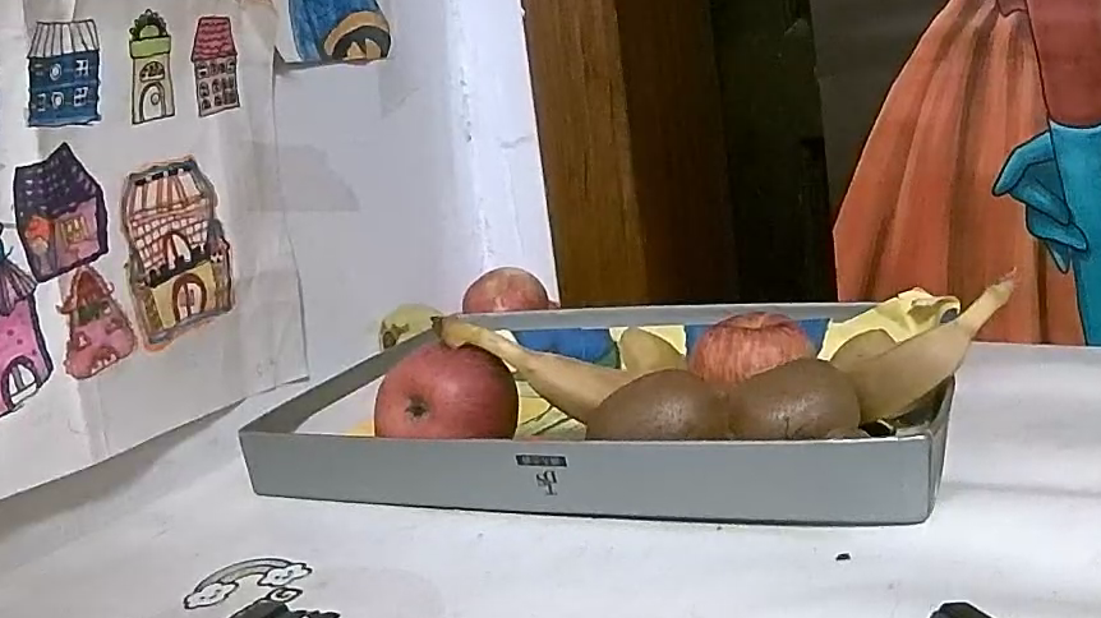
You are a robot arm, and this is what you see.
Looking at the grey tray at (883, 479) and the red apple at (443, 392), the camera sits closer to the grey tray.
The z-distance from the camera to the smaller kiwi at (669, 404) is 41.1 centimetres.
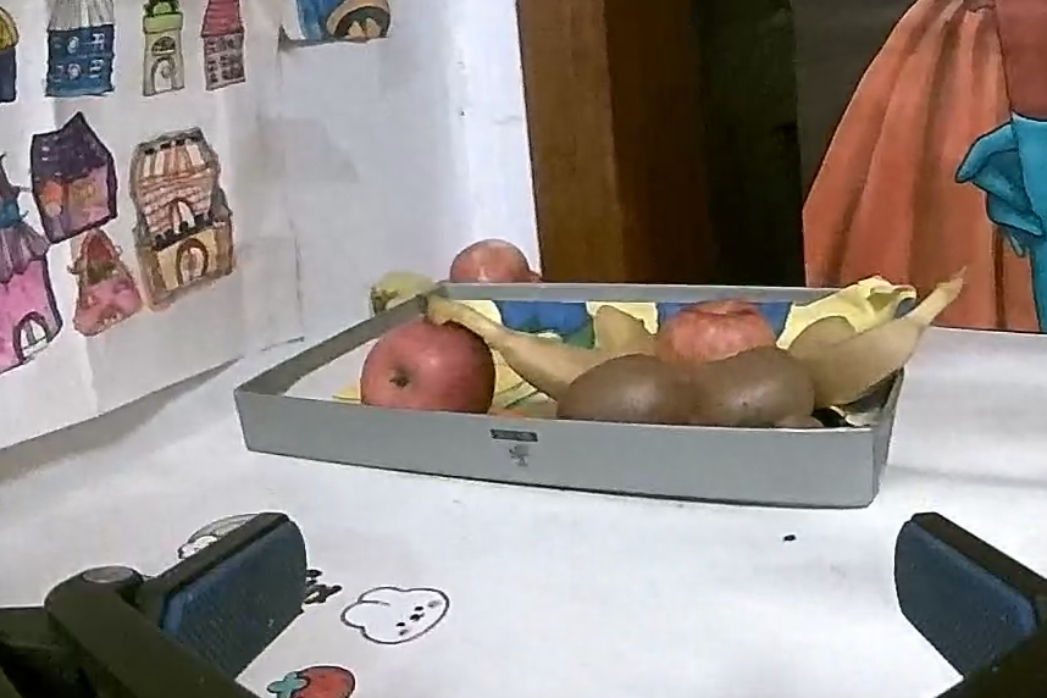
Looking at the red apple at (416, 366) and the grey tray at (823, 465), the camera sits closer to the grey tray.
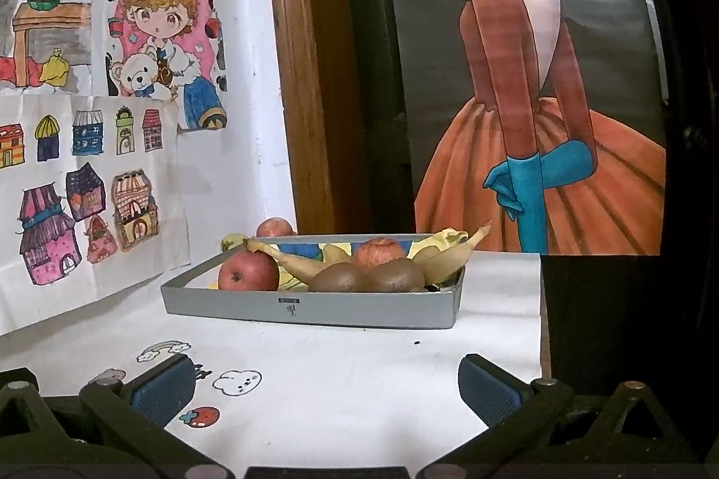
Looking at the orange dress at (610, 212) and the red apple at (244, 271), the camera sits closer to the red apple.
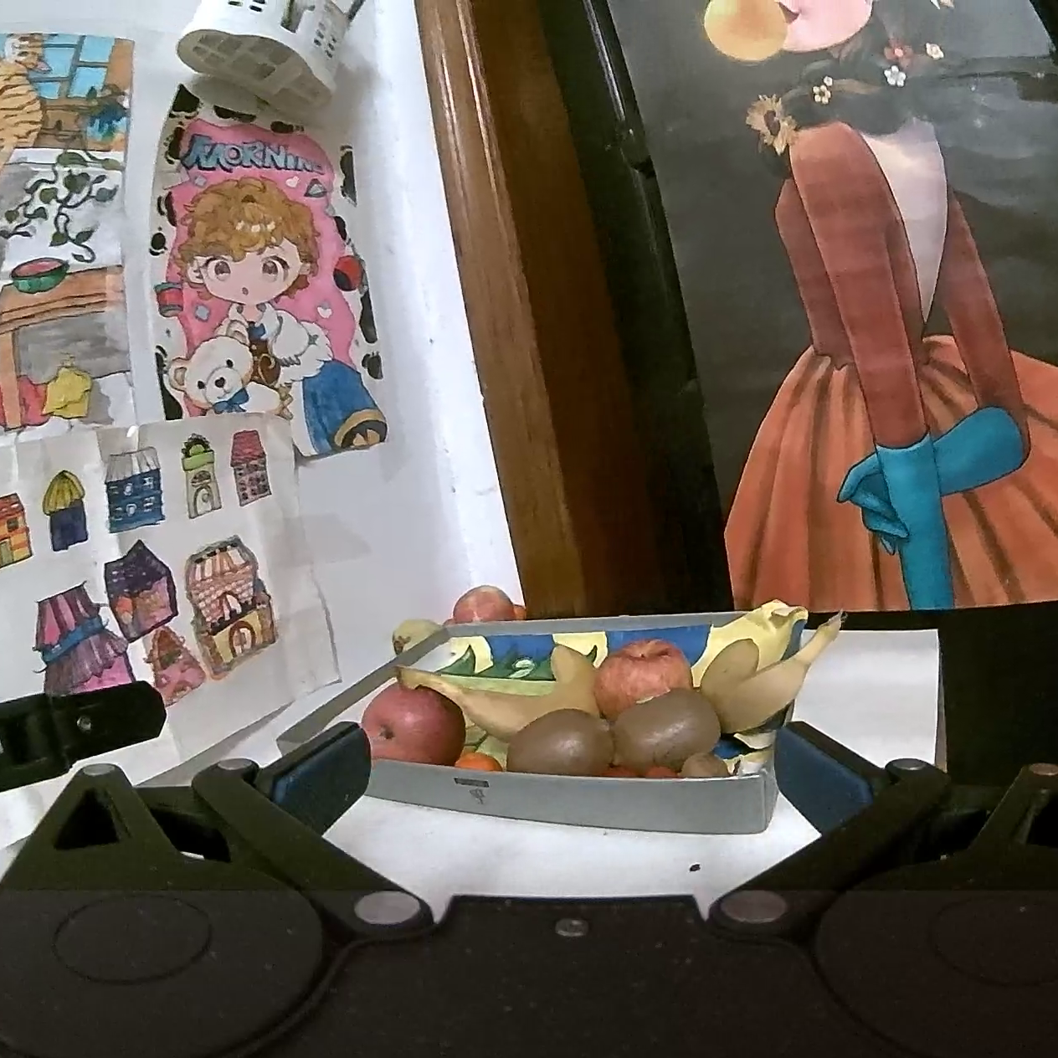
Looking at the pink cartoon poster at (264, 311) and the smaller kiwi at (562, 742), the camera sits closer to the smaller kiwi.
